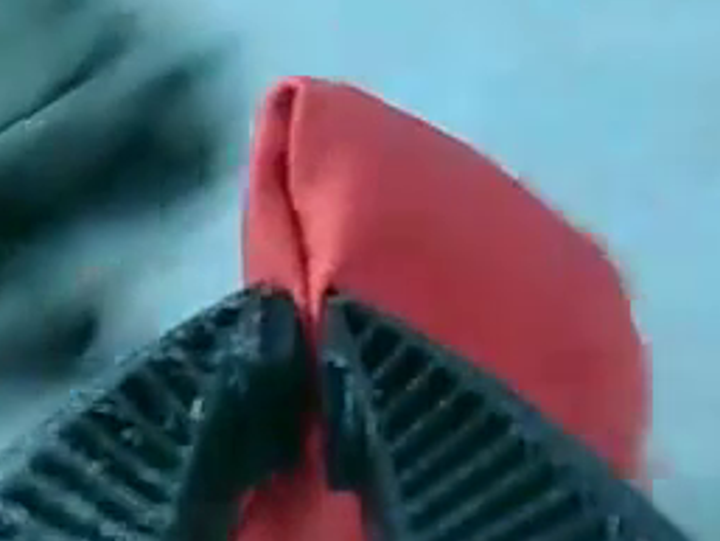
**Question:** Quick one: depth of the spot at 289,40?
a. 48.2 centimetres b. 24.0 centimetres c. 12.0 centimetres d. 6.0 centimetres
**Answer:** a

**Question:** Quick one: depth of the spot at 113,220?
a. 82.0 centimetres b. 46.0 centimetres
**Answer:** b

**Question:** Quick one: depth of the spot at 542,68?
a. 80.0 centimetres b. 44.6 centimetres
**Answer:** b

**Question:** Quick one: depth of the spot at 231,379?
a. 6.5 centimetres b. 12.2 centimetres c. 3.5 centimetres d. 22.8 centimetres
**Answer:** b

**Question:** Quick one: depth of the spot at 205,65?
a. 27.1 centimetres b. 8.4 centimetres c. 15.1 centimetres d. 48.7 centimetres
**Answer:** d

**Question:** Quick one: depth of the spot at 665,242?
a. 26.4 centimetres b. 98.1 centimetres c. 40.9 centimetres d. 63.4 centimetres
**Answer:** c

